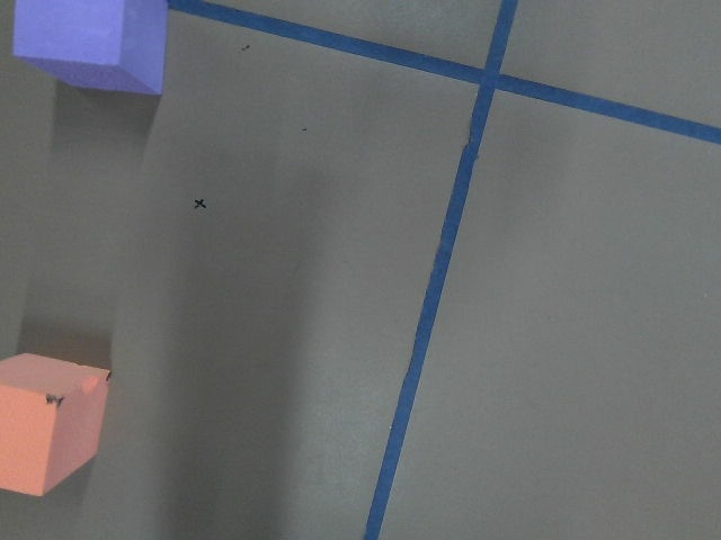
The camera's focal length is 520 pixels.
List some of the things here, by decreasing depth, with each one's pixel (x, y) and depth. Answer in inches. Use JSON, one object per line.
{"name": "pink cube", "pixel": [52, 411], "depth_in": 11.4}
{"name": "purple cube", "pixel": [113, 45], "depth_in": 11.0}

